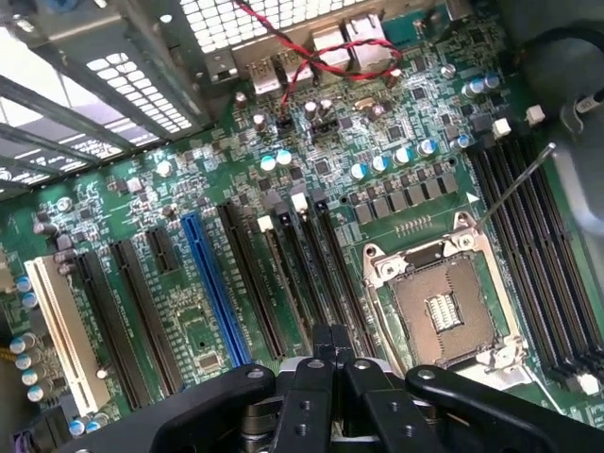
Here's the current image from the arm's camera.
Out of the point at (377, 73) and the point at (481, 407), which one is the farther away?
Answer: the point at (377, 73)
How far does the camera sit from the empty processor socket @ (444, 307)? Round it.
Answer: 8 inches
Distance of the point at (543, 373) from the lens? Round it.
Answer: 8 inches
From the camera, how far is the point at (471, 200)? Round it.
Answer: 8 inches
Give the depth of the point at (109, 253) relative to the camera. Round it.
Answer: 8 inches
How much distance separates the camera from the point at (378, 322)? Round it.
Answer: 8 inches
